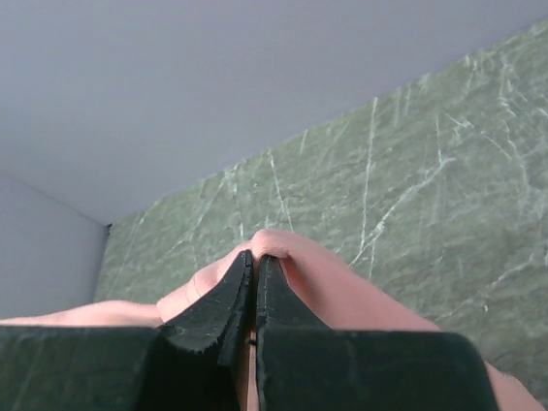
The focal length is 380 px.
> how much behind point <182, 58> is point <3, 118>
10 cm
> how much behind point <360, 272> is point <43, 126>
20 cm
> Say whether point <282, 144> sits closer to the lens than point <485, 327> does.
no
> How far back from the lens is point <545, 348>?
41 cm
> dist point <485, 327> to point <360, 272>?
18 cm
> Point <282, 144> from point <182, 58>, distance?
27 cm
